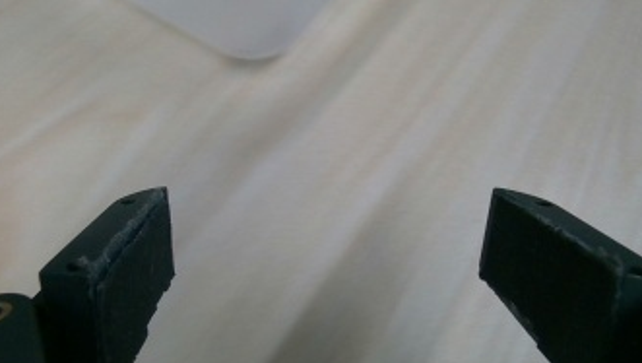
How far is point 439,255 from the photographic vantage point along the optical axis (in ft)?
0.504

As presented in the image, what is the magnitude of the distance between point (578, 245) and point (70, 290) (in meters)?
0.081

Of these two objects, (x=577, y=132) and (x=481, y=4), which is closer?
(x=577, y=132)

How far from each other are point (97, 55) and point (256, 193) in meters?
0.093

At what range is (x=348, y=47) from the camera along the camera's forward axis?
18.9 centimetres

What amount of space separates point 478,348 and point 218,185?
0.106m

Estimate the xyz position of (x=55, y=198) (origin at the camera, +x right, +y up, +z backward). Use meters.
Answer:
(-0.096, -0.006, -0.144)

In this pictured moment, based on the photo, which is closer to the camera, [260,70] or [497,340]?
[497,340]

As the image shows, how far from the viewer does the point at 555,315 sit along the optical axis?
0.078 metres

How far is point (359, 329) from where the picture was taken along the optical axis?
14.0cm

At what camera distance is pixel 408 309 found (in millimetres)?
144

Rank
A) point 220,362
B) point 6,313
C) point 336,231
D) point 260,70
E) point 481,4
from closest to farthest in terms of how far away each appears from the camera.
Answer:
point 6,313, point 220,362, point 336,231, point 260,70, point 481,4

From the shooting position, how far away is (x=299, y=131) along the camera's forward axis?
168mm

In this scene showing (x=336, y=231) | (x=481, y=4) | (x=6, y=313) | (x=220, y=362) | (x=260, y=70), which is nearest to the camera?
(x=6, y=313)

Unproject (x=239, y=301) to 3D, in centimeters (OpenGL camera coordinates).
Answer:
(-2.7, -4.0, -13.8)

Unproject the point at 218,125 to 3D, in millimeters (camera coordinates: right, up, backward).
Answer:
(-41, 22, -165)

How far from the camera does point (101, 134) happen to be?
0.157 m

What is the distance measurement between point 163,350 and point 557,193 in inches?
6.10

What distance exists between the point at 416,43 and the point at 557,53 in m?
0.066

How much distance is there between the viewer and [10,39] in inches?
6.69

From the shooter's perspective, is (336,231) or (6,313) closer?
(6,313)

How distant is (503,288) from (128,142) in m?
0.136

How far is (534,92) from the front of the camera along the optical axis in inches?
7.47
